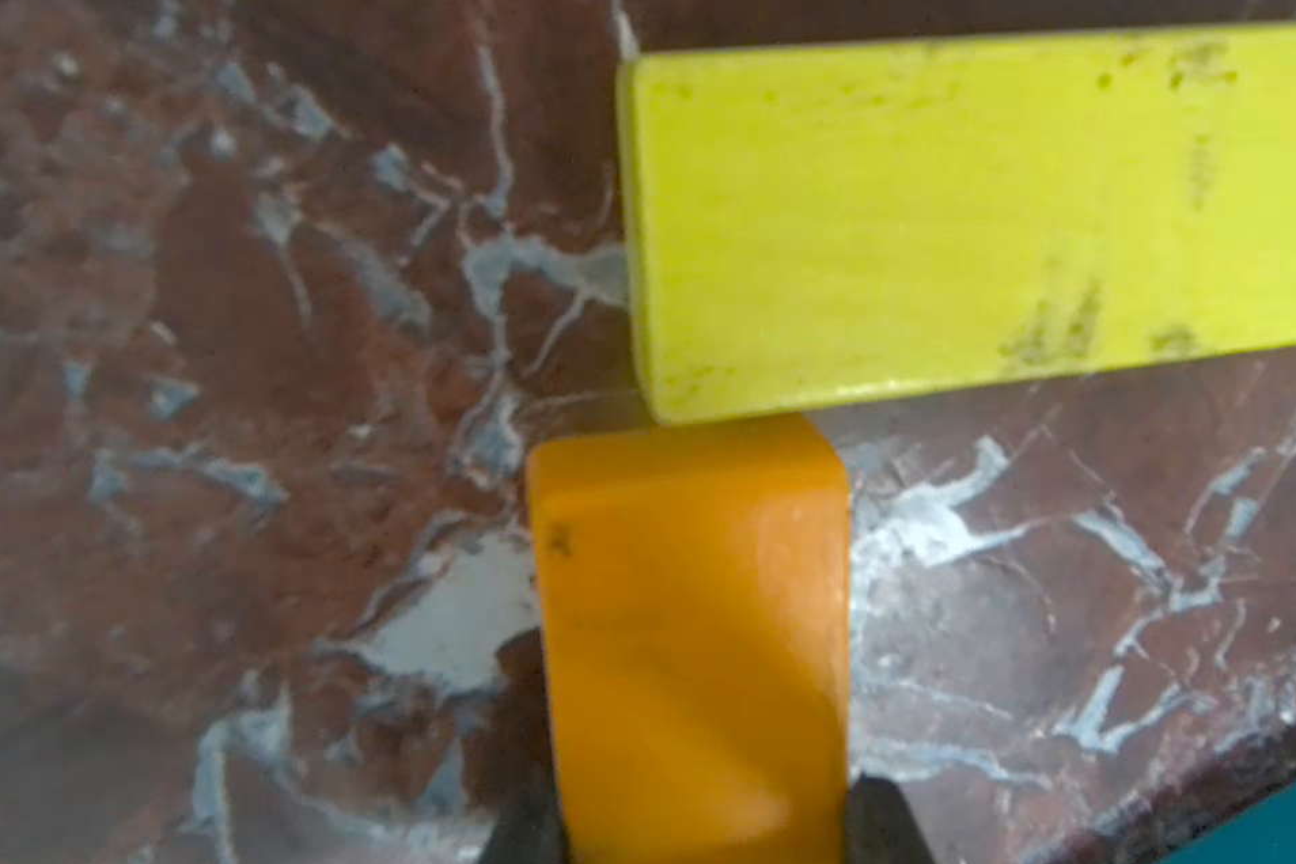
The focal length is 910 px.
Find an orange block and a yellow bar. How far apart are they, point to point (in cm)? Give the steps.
Orange block: pixel (692, 527), depth ≈ 8.0 cm
Yellow bar: pixel (973, 209), depth ≈ 7.9 cm
Difference in the image plane ≈ 3.6 cm
Depth difference = 8.0 - 7.9 = 0.1 cm
Distance = √(difference in the image plane² + depth difference²) = √(3.6² + 0.1²) = 3.6 cm
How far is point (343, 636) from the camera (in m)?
0.092
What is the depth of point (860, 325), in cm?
7.9
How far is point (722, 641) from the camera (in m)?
0.083
